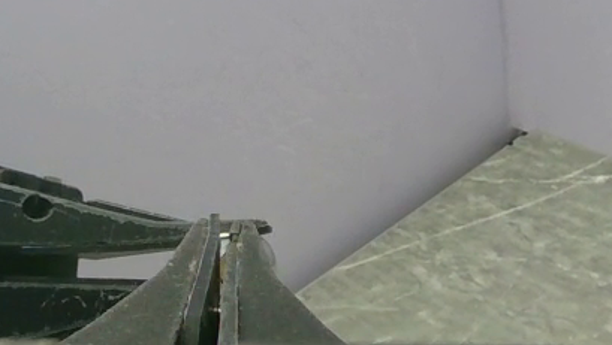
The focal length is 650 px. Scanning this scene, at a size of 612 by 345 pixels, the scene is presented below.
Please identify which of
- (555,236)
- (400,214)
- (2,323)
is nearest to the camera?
(2,323)

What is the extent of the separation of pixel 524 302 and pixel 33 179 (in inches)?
23.88

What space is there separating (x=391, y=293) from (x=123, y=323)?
2.314 feet

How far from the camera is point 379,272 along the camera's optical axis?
80.1 cm

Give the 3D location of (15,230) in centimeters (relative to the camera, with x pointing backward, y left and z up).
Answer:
(-18.6, 8.6, -1.7)

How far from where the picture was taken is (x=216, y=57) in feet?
2.19

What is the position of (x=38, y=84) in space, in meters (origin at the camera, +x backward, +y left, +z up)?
(-0.571, 0.245, 0.080)

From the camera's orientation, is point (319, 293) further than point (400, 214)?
No

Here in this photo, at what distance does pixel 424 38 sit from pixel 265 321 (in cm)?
77.9

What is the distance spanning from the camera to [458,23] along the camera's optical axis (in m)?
0.85

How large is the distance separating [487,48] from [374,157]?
8.76 inches

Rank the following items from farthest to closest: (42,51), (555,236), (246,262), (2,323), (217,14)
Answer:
(555,236) > (217,14) > (42,51) > (2,323) > (246,262)

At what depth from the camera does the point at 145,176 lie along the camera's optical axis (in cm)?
66.6

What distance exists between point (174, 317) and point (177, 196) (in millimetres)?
623

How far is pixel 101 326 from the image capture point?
0.09 metres

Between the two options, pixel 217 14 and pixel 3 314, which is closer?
pixel 3 314

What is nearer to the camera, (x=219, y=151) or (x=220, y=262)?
(x=220, y=262)

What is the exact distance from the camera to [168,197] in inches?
27.21

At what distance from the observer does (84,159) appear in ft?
2.04

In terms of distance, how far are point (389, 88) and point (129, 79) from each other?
343mm

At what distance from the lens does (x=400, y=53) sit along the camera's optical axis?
0.81m

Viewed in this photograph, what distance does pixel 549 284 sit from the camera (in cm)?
73.0

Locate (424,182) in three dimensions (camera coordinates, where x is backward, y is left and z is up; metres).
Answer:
(-0.921, -0.161, -0.014)
